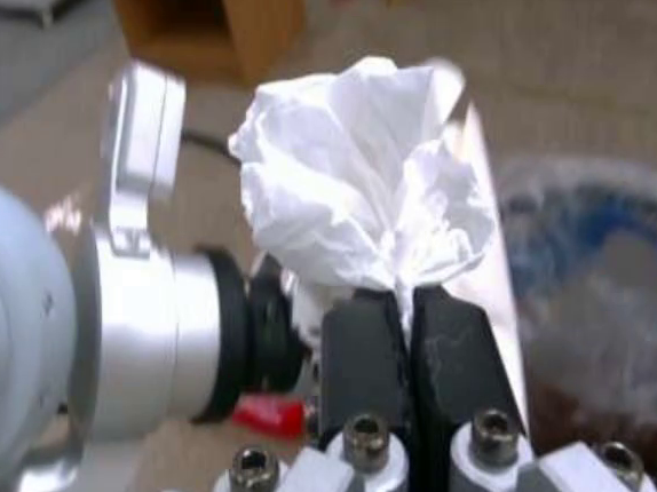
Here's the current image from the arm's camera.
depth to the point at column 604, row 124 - 40.9 in
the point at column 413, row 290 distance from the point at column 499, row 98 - 44.4 in
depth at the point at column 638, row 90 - 42.5 in
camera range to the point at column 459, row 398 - 3.9 in
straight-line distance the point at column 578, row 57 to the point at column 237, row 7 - 30.9 in
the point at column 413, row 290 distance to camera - 5.0 in
